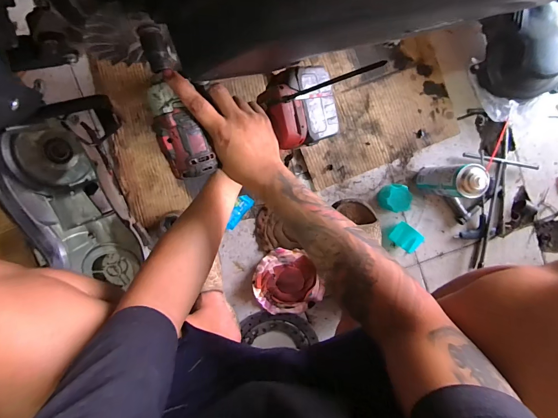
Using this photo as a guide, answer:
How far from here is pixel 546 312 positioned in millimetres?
270

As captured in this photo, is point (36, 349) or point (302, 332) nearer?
point (36, 349)

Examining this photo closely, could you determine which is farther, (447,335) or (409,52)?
(409,52)

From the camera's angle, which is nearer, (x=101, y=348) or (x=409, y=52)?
(x=101, y=348)

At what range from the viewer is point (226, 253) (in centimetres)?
71.6

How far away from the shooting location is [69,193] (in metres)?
0.62

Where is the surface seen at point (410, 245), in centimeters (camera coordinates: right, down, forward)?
(29.1, 8.1, 68.5)

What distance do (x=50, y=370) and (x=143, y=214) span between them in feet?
1.34

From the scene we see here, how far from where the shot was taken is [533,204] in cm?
74.8

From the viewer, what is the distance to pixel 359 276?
0.34 meters

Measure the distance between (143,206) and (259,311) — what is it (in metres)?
0.36

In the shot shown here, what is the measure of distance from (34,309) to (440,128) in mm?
795

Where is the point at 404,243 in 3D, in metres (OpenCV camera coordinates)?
(0.280, 0.077, 0.689)

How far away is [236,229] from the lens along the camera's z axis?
28.05 inches

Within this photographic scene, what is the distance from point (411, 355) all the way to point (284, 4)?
321 millimetres

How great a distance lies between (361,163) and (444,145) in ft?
0.67

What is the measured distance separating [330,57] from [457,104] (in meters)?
0.32

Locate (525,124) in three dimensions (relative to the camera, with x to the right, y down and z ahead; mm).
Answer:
(564, -194, 708)

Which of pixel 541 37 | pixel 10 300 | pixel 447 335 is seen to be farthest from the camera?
pixel 541 37

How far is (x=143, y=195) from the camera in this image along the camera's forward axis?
69.5 cm

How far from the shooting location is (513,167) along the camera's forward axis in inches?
29.07

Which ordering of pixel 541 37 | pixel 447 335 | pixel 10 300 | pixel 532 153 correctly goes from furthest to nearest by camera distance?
pixel 532 153 → pixel 541 37 → pixel 10 300 → pixel 447 335

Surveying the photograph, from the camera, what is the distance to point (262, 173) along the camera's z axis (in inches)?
15.32
